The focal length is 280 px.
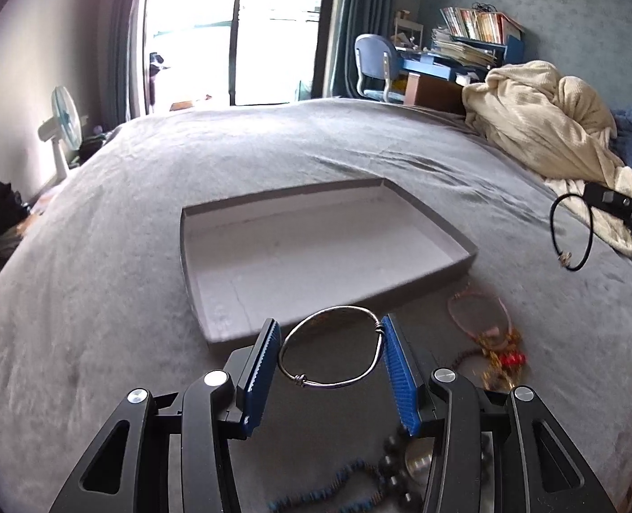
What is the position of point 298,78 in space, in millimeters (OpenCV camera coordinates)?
(-192, -1696, 2238)

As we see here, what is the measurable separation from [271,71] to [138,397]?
279.4 cm

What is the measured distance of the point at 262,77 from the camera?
2.195 meters

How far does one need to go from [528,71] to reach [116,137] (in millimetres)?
1540

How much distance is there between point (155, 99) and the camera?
208.2cm

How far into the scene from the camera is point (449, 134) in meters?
0.895

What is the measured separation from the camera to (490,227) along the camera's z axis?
1.269ft

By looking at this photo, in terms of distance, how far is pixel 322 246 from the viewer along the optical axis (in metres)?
0.314

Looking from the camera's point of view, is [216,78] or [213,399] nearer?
[213,399]

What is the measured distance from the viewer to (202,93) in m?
2.261

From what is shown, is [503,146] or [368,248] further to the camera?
[503,146]

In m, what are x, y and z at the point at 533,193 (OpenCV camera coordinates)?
(0.621, -0.184, 0.600)

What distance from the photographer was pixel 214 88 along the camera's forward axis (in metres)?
2.237

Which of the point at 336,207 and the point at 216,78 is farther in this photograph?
the point at 216,78

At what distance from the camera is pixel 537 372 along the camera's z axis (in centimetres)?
18.9

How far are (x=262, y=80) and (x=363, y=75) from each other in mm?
1287

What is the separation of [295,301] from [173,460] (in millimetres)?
170

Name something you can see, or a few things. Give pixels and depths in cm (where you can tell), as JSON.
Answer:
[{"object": "silver wire bangle", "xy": [331, 348]}, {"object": "grey bed", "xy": [107, 228], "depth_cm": 30.2}]
